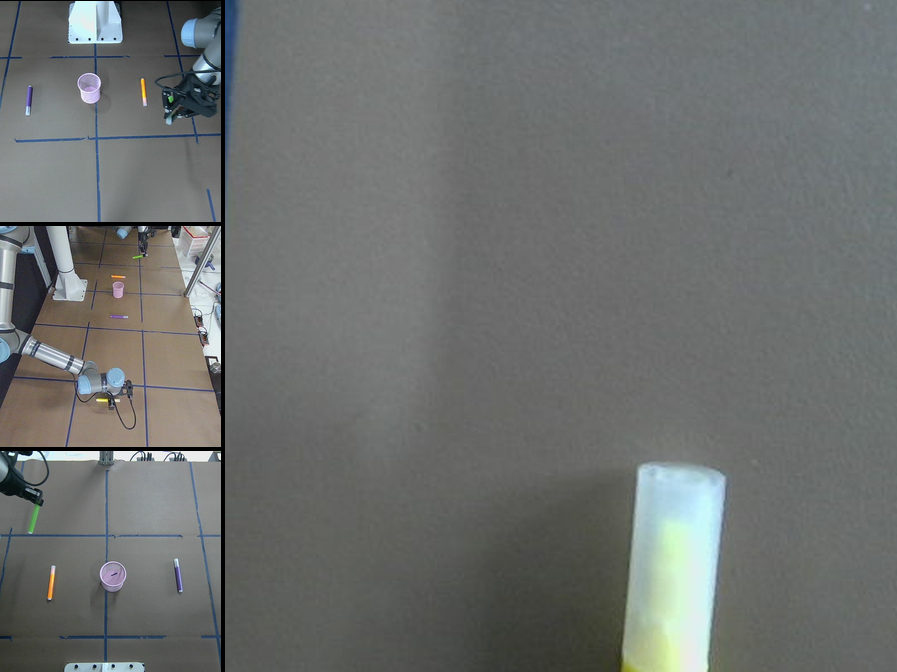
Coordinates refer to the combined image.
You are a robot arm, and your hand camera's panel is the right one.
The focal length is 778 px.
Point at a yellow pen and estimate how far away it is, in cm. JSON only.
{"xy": [670, 595], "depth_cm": 13.9}
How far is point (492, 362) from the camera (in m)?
0.146
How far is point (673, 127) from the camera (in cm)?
14.2
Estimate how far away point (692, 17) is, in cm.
14.0
